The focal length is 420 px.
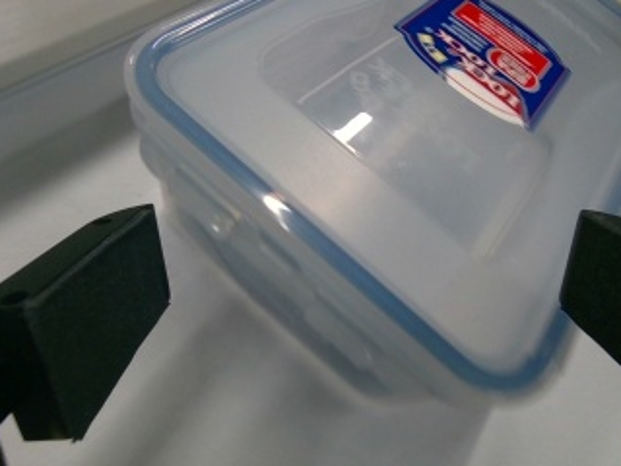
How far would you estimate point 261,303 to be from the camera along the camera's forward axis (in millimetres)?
152

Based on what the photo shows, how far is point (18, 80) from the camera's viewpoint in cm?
16.1

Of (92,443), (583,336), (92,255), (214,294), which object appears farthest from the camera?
(583,336)

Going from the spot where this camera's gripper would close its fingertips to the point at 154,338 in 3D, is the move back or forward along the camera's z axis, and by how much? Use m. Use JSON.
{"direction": "forward", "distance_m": 0.028}

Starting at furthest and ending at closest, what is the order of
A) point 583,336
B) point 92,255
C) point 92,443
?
point 583,336, point 92,443, point 92,255

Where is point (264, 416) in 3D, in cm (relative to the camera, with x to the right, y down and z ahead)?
(-1.4, 5.9, 13.6)

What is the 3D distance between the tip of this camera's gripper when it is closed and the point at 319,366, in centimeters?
5.9

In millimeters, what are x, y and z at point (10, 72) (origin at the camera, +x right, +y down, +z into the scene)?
(-108, -58, 158)

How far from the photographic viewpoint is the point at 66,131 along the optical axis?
16.6cm

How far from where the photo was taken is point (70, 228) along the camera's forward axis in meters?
0.149

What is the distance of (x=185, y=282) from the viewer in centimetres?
15.0

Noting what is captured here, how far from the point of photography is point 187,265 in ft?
0.502

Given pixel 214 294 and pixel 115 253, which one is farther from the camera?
pixel 214 294

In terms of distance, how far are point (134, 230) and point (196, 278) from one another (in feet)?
0.244

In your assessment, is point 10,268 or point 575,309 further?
point 10,268

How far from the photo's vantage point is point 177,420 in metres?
0.130

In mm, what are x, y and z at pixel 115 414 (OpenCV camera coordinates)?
(-57, 54, 127)

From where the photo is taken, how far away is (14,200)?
149 mm

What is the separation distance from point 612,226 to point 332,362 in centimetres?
9.8

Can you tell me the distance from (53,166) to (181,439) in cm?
10.7

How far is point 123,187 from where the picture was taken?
16.1 cm

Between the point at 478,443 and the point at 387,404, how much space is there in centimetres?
3.6

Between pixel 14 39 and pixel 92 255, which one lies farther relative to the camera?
pixel 14 39

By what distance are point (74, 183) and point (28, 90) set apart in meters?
0.046

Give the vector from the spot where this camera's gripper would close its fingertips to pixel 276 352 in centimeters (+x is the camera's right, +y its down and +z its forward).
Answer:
(-2.8, 3.9, 3.5)

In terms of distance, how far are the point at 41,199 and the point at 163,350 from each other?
6.9 centimetres

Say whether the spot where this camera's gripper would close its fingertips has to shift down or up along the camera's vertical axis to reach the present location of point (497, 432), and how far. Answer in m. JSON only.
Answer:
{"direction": "down", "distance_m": 0.071}
